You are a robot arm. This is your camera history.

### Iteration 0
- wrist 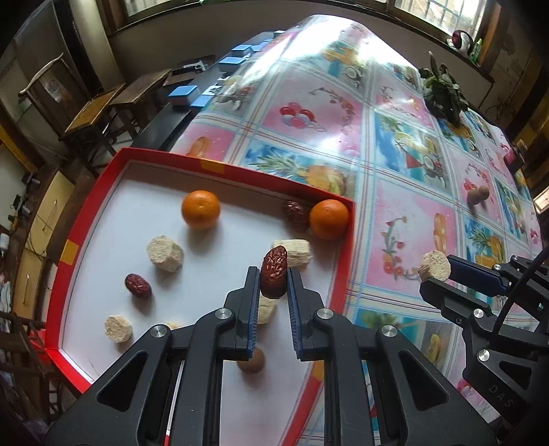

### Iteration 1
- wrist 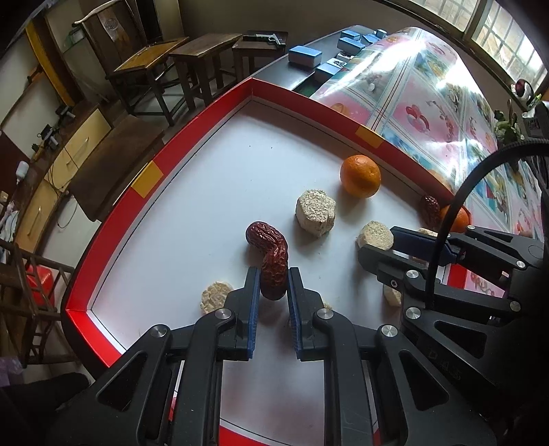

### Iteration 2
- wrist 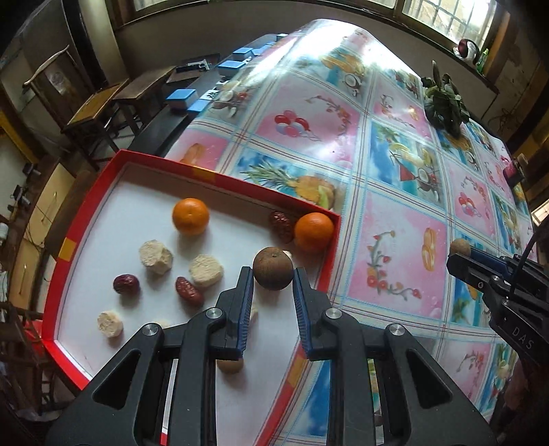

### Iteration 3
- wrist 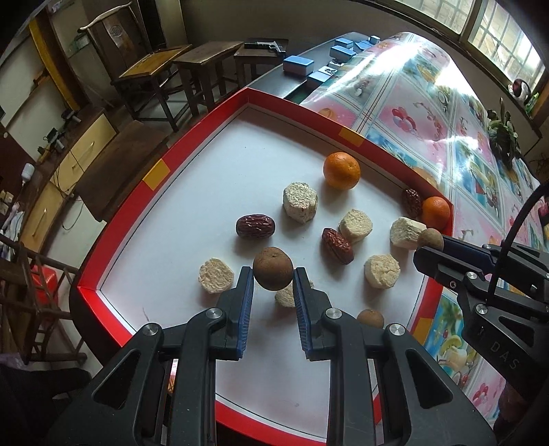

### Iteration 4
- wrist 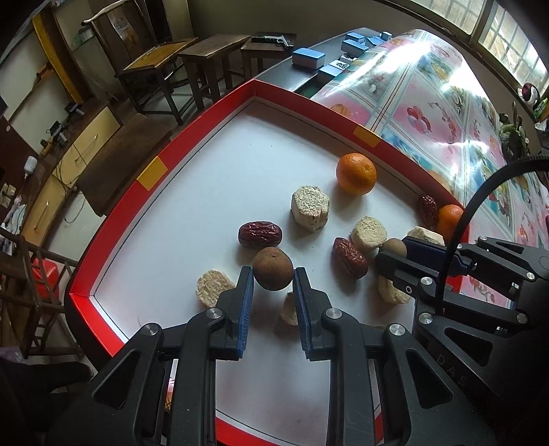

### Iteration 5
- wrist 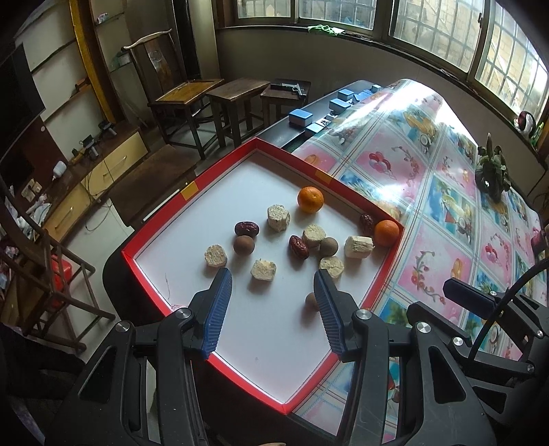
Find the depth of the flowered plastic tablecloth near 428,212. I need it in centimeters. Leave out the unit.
28.6
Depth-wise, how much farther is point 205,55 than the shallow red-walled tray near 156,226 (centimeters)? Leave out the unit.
100.9
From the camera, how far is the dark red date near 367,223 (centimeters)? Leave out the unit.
25.4
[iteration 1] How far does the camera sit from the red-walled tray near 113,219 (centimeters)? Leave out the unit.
11.8
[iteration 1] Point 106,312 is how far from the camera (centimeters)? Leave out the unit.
11.7
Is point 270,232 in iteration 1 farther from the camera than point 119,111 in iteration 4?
No.
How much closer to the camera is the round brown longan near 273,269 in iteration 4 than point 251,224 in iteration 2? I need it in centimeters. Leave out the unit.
8.4
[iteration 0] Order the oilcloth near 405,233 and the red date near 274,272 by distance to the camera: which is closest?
red date
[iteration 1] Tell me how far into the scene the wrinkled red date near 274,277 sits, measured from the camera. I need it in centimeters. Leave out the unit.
11.4
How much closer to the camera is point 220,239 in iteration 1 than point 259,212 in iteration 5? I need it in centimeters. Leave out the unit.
13.2
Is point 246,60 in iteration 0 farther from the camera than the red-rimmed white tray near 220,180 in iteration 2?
Yes.
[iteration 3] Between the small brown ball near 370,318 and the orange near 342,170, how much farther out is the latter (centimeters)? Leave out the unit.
2.9
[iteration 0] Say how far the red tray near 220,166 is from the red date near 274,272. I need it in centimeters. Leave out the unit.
11.6
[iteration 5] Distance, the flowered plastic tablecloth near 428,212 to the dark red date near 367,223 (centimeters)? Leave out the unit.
14.7
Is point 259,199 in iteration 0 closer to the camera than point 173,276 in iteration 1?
No.
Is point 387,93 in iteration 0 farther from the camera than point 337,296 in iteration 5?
Yes.
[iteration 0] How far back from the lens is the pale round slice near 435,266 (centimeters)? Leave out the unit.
11.3
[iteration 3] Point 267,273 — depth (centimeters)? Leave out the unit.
11.5
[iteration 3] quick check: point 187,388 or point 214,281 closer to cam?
point 187,388
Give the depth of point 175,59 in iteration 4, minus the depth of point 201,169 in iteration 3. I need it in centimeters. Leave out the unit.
65.2
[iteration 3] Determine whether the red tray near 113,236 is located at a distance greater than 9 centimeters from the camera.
Yes.
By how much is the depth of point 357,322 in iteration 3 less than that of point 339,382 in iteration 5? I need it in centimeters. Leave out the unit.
10.0
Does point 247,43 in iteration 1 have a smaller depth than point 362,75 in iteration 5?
Yes.
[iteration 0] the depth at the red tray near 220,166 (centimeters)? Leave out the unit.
18.6
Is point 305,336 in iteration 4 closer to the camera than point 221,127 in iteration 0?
Yes.
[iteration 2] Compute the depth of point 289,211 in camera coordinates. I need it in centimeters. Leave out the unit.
19.8
